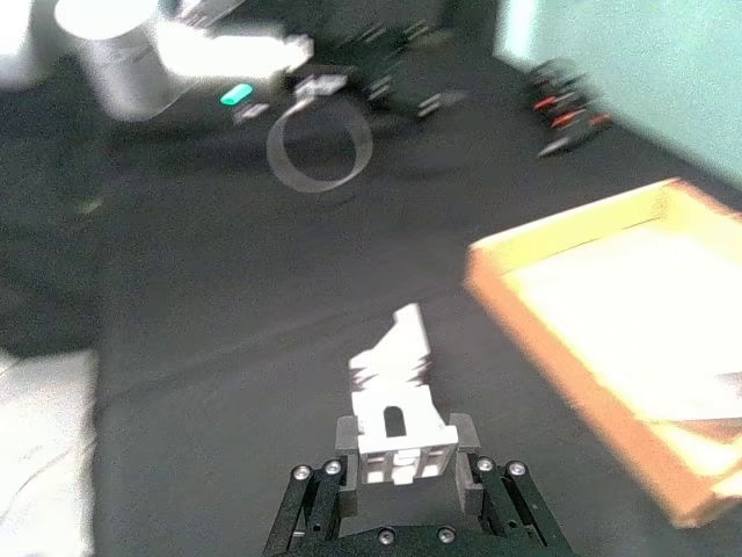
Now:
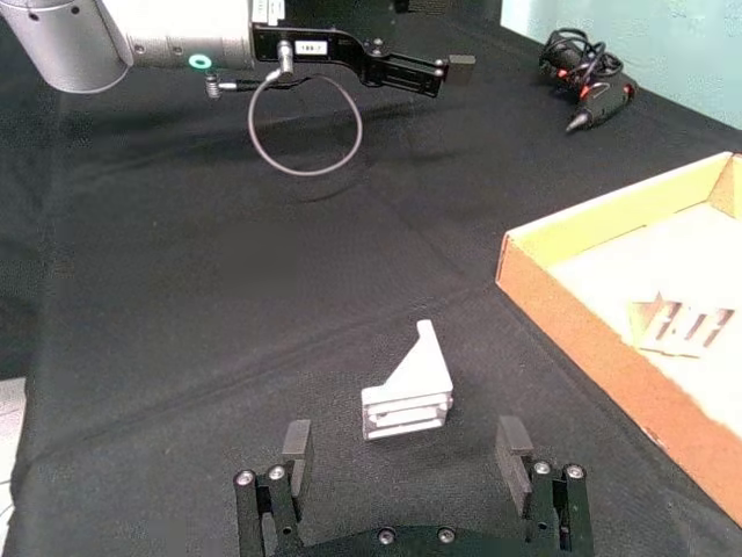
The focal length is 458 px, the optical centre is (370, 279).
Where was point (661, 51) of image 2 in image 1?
[643, 79]
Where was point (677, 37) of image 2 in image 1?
[657, 68]
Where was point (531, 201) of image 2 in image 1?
[506, 215]
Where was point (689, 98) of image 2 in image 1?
[667, 123]
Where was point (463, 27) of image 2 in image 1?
[461, 53]
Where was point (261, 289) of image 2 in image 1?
[280, 279]
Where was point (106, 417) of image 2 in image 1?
[161, 371]
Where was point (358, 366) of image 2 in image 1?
[356, 341]
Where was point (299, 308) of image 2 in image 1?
[311, 295]
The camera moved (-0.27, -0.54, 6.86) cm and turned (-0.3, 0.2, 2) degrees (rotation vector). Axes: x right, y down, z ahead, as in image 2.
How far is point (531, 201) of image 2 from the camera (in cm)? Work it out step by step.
Match in image 1: (506, 215)
Lens distortion: small
Without the rotation = (506, 215) rotated by (0.3, -0.2, -2) degrees = (502, 208)
Shift in x = 502 − 531 = -29 px
Pixels from centre = 502 − 370 = 132 px
Depth = (focal length × move right − pixels from centre × move ahead) / shift = (458 × (-0.27) − 132 × 6.86) / (-29) = (-123.66 − 905.52) / (-29) = -1029.18 / (-29) = 35.5 cm
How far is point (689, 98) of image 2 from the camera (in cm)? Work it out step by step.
Match in image 1: (667, 123)
Lens distortion: small
Without the rotation = (667, 123) rotated by (0.3, -0.2, -2) degrees = (660, 110)
Shift in x = 660 − 689 = -29 px
Pixels from centre = 660 − 370 = 290 px
Depth = (focal length × move right − pixels from centre × move ahead) / shift = (458 × (-0.27) − 290 × 6.86) / (-29) = (-123.66 − 1989.4) / (-29) = -2113.06 / (-29) = 72.9 cm
